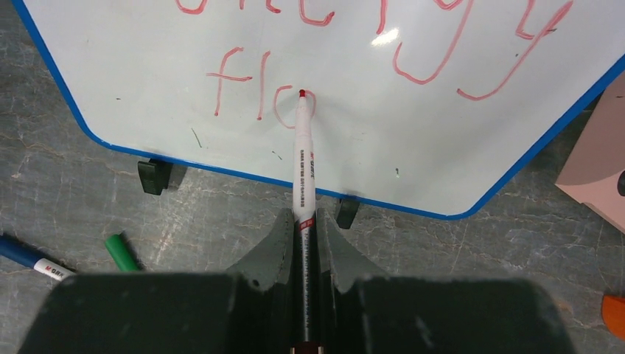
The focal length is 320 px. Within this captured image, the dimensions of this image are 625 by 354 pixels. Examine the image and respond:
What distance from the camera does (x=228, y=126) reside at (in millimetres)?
213

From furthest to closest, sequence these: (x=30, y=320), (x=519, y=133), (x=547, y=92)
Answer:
1. (x=30, y=320)
2. (x=519, y=133)
3. (x=547, y=92)

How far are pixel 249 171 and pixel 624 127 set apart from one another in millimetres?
232

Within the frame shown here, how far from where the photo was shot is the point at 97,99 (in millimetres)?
207

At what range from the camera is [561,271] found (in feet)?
0.917

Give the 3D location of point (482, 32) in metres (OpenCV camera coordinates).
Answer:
(0.079, -0.068, 0.146)

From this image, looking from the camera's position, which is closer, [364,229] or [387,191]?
[387,191]

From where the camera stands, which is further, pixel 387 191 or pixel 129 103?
pixel 387 191

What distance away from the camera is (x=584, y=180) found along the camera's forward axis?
17.9 centimetres

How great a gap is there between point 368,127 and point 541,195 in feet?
0.622

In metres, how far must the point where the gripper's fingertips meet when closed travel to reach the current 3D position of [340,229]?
0.127

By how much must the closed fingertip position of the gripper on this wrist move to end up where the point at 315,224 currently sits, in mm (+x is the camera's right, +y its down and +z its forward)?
(3, 0, -30)

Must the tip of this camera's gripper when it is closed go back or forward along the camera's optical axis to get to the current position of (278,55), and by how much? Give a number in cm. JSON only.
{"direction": "forward", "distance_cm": 1.9}

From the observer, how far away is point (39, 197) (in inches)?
10.30

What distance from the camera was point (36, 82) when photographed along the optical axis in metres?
0.258

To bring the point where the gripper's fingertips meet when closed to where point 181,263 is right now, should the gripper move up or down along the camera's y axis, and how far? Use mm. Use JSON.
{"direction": "down", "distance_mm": 55}

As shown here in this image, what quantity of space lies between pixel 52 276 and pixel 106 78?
6.90 inches

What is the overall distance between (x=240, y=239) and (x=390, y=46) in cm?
18.9

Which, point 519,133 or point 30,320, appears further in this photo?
point 30,320

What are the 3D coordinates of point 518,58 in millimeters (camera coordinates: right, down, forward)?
(101, -58, 153)

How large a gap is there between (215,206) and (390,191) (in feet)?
0.470

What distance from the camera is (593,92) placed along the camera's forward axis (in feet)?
0.525

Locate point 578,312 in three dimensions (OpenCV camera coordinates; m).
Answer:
(0.239, 0.120, 0.282)

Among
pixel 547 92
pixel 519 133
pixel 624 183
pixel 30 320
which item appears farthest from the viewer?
pixel 30 320

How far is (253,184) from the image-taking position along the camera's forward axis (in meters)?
0.267

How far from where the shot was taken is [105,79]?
0.193 metres

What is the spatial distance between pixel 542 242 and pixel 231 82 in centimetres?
29.0
